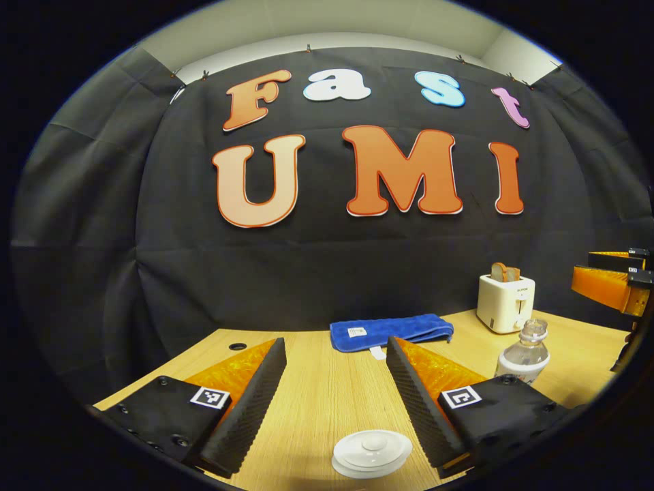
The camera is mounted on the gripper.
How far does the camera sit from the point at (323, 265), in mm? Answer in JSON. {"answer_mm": 641}
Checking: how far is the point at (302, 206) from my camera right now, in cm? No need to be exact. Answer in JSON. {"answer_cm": 63}
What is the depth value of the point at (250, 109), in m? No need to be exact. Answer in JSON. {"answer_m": 0.60}
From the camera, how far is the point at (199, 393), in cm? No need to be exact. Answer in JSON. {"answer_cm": 6}
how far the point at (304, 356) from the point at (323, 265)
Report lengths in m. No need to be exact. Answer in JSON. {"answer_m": 0.30}
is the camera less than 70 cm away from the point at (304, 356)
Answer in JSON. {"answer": true}
